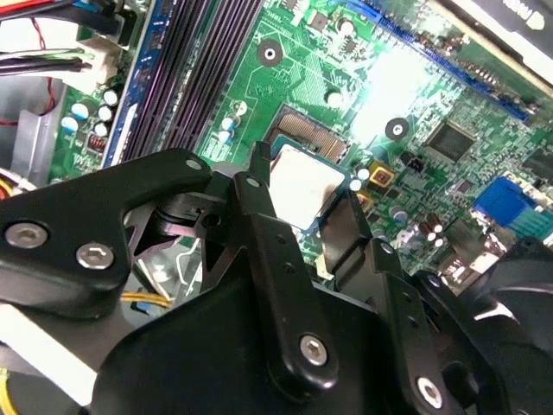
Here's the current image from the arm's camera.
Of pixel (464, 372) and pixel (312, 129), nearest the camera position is pixel (464, 372).
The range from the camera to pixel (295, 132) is 176 mm.
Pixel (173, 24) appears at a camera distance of 146 mm.
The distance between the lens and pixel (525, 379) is 126 mm.
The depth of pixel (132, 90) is 141 mm.
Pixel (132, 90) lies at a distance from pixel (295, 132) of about 79 mm.
